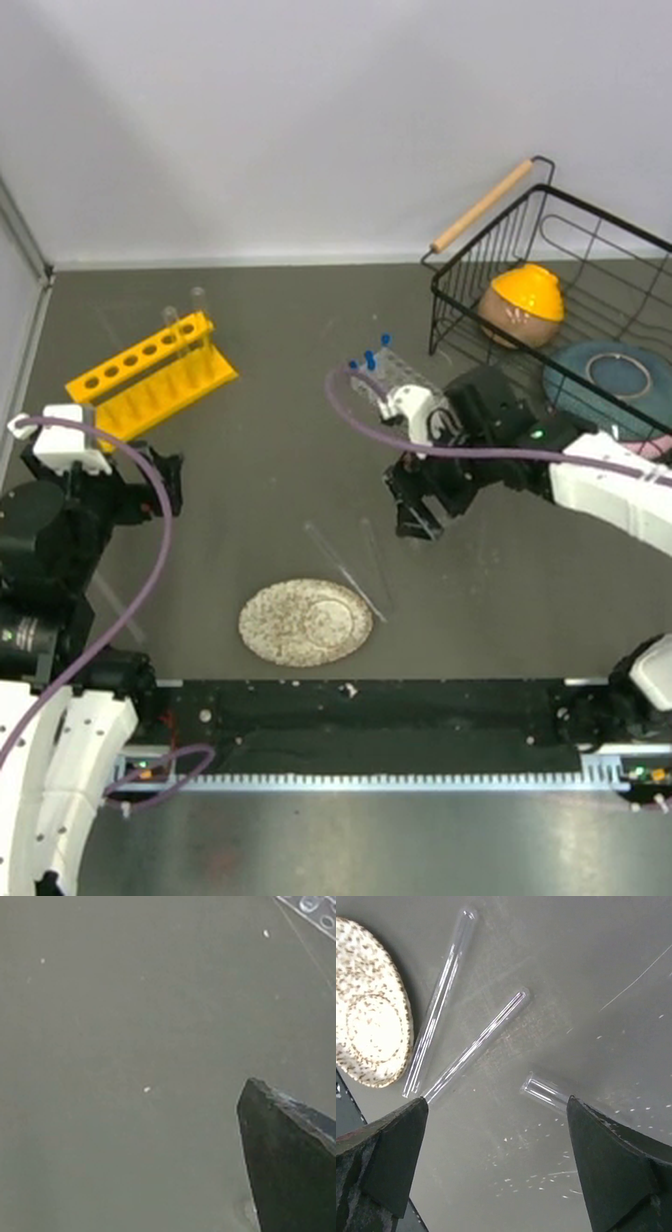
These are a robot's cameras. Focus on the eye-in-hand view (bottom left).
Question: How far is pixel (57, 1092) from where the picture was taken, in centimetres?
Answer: 39.6

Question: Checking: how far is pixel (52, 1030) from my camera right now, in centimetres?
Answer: 41.0

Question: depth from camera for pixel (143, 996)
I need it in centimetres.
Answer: 44.3

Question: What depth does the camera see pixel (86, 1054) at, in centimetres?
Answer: 41.2

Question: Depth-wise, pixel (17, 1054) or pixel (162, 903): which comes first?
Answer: pixel (17, 1054)

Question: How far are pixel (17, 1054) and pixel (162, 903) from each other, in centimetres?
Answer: 16.1

